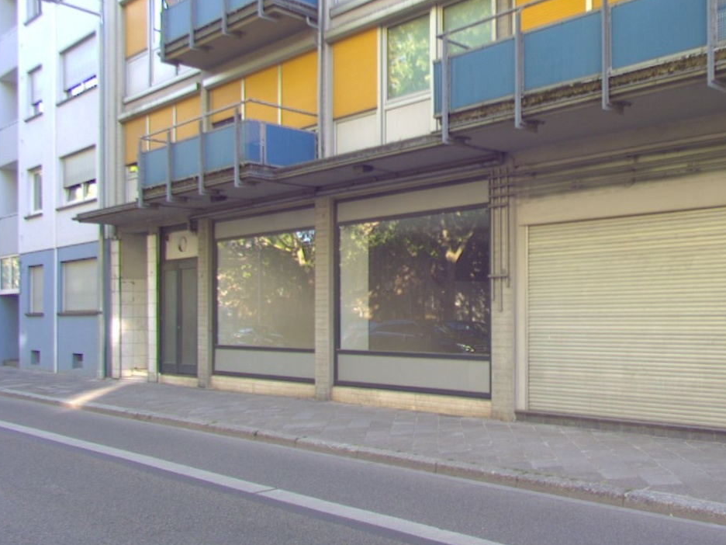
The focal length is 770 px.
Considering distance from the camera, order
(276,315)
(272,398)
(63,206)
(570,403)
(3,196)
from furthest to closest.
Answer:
(3,196) → (63,206) → (276,315) → (272,398) → (570,403)

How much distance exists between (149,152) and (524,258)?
8.18 metres

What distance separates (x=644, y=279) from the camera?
8854 mm

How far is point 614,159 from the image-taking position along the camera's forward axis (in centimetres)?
923

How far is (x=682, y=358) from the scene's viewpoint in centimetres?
843

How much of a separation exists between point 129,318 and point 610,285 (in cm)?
1348

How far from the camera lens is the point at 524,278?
33.5ft

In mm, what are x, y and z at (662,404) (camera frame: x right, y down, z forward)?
(3494, 1492, 8586)

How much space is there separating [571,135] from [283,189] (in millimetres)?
5781

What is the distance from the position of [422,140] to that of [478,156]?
82 centimetres

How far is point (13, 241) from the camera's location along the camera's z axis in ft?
83.5

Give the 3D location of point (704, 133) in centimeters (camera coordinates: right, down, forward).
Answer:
(381, -153, 827)

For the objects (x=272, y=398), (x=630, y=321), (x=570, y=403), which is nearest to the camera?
(x=630, y=321)

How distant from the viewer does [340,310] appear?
13235 mm

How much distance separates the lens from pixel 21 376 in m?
22.8

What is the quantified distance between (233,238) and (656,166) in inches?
368

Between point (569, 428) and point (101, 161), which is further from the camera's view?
point (101, 161)

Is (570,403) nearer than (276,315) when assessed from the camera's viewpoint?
Yes

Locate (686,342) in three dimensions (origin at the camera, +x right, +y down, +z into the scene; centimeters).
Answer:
(368, 77, 837)

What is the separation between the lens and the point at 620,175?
9.09m

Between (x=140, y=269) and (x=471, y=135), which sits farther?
(x=140, y=269)

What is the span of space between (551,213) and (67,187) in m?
16.2

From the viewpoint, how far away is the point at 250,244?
16.6m
